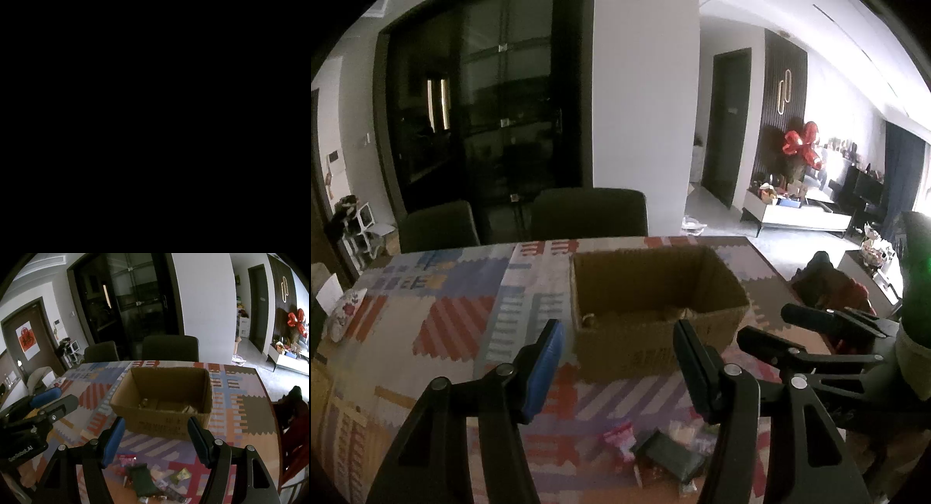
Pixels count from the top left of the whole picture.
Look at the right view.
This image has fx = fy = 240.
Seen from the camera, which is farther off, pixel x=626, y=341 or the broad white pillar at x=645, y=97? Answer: The broad white pillar at x=645, y=97
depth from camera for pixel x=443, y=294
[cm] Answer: About 48.0 cm
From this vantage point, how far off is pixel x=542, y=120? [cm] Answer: About 115.0 cm
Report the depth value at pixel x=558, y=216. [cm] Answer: About 72.4 cm
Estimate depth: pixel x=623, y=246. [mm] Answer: About 653 mm
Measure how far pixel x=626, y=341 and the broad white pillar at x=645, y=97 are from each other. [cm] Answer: About 128.2 cm
